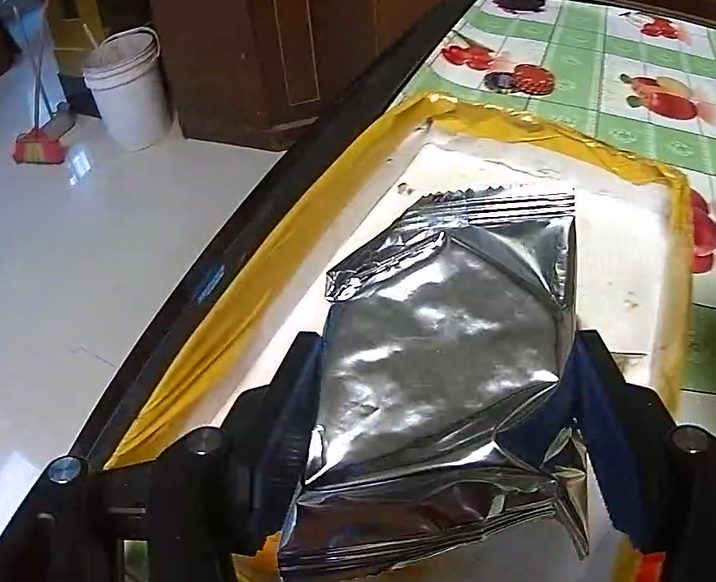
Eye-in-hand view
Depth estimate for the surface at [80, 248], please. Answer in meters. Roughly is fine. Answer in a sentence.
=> The surface at [80, 248] is at a depth of 1.44 meters.
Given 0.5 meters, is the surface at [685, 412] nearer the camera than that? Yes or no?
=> yes
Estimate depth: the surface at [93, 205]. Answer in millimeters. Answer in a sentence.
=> The z-distance from the camera to the surface at [93, 205] is 1568 millimeters.
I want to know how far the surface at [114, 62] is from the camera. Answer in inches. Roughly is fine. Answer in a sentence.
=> From where the picture was taken, the surface at [114, 62] is about 61 inches away.
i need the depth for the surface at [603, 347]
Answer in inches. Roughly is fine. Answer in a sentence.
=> Along the camera's viewing axis, the surface at [603, 347] is 4 inches out.
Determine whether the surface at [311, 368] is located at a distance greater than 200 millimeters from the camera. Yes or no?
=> no
